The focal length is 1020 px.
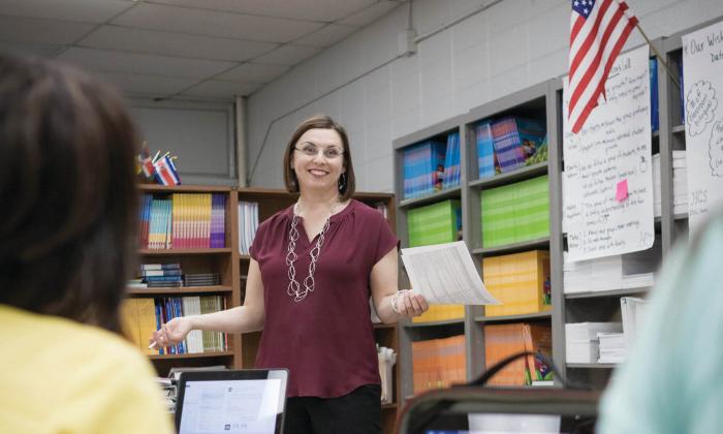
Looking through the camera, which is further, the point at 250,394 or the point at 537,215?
the point at 537,215

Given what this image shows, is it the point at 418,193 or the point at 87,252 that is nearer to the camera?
the point at 87,252

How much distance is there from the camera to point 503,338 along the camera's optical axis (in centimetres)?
470

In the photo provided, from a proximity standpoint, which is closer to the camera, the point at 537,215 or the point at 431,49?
the point at 537,215

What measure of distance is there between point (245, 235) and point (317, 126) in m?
2.64

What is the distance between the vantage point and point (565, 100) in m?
4.22

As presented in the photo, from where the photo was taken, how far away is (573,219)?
4.13m

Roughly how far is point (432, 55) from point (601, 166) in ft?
6.84

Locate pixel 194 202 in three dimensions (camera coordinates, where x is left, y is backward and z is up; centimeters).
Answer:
(90, -547, 8)

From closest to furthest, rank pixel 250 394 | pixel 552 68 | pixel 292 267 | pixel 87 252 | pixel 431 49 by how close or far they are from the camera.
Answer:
pixel 87 252 → pixel 250 394 → pixel 292 267 → pixel 552 68 → pixel 431 49

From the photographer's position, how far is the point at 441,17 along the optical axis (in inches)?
228

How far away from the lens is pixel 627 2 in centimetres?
446

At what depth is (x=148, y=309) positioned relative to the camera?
17.6 ft

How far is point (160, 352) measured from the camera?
534 cm

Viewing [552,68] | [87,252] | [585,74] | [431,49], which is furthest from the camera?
[431,49]

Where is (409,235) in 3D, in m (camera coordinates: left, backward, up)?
(-0.26, -5.53, -0.10)

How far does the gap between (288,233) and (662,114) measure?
1.62m

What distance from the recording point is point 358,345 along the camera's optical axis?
2699 mm

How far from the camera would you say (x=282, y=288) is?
2.75m

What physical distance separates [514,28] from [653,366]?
4.72 metres

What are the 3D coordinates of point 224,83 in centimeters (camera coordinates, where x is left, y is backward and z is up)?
(105, -782, 103)

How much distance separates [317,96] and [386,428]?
257cm

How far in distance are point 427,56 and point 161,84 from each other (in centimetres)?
267
